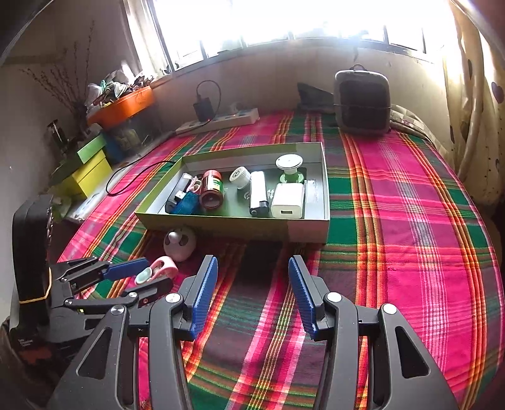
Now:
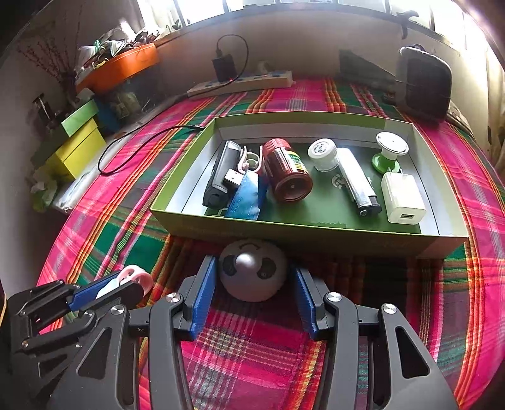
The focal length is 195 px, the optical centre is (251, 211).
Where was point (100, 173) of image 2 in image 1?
[107, 194]
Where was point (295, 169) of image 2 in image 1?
[210, 188]
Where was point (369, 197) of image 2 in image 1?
[260, 202]
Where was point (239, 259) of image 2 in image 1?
[170, 234]
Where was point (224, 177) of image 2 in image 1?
[175, 195]
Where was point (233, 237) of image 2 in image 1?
[173, 226]
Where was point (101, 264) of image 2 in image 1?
[104, 250]
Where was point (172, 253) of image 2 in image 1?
[146, 240]
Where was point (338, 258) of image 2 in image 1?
[230, 239]
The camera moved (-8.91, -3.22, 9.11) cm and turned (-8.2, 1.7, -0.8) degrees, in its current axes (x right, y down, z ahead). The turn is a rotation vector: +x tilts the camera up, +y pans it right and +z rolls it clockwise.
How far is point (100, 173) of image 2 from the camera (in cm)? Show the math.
Same point in image 1: (107, 194)
Lens distortion: too large to triangulate
Depth by eye ≈ 29.0 cm
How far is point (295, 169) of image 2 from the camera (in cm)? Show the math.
Same point in image 1: (210, 188)
Lens distortion: small
Without the rotation = (210, 188) rotated by (8.2, -1.7, 0.8) degrees = (203, 158)
Shift in x = 203 − 295 = -92 px
Pixels from centre = 203 − 251 = -48 px
Depth = (focal length × move right − pixels from centre × move ahead) / shift = (195 × (-8.91) − (-48) × 9.11) / (-92) = (-1737.45 − (-437.28)) / (-92) = -1300.17 / (-92) = 14.1 cm
